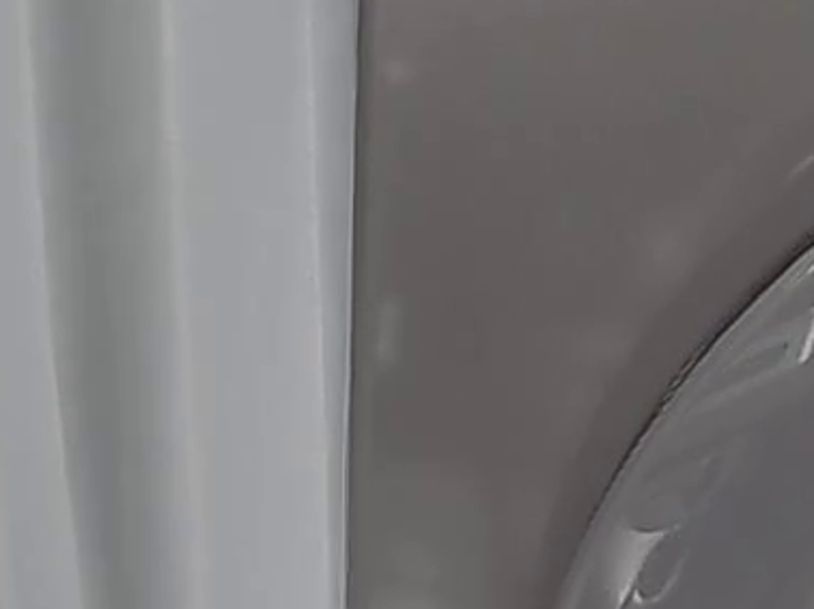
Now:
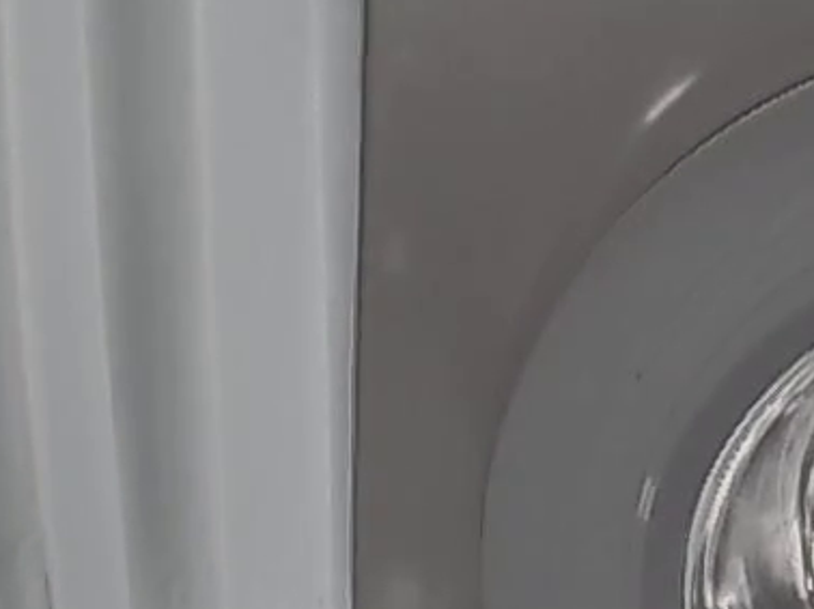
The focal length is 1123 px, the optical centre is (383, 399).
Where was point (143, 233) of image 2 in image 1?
[104, 267]
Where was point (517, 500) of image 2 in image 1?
out of view
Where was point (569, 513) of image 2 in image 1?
out of view
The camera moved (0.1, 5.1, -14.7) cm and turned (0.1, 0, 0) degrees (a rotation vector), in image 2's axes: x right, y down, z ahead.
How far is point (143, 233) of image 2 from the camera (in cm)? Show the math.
In image 1: (104, 267)
Lens distortion: small
With the camera's turn undone = (104, 267) rotated by (-0.1, 0, 0) degrees = (104, 269)
Parallax in x = 104 - 143 = -39 px
Pixels from centre = 104 - 383 = -279 px
Depth = (focal length · move right - pixels from centre · move ahead) / parallax = (1123 · 0.1 - (-279) · (-14.7)) / (-39) = (112.3 - 4101.3) / (-39) = -3989 / (-39) = 102.3 cm
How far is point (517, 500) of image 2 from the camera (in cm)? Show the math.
In image 1: out of view, so can't triangulate
Depth ≈ 48.7 cm
